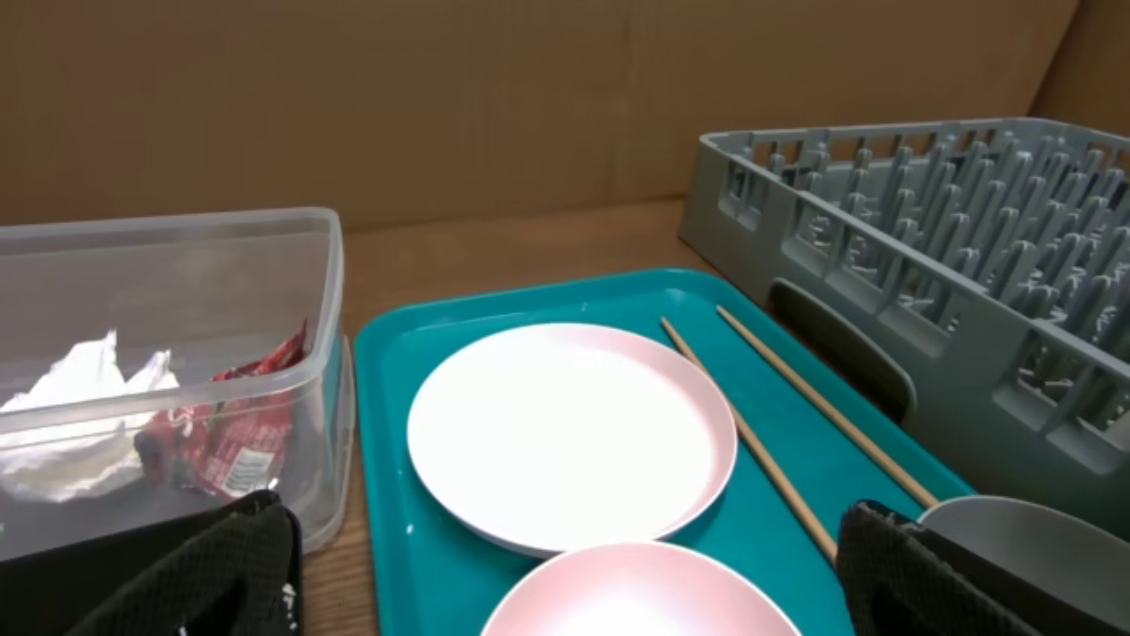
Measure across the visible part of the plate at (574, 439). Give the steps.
Physical size ~ 18.5 cm
Edges: (412, 461), (729, 410)
Size in pixels = sqrt((729 - 412)**2 + (461 - 410)**2) = 321 px
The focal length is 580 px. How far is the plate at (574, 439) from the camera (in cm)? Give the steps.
Depth = focal length * physical size / size in pixels = 580 * 18.5 / 321 = 33.4 cm
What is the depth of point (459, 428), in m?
0.338
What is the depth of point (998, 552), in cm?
26.0
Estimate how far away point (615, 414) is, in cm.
35.8
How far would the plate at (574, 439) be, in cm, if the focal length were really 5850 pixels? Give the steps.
Depth = focal length * physical size / size in pixels = 5850 * 18.5 / 321 = 337.1 cm
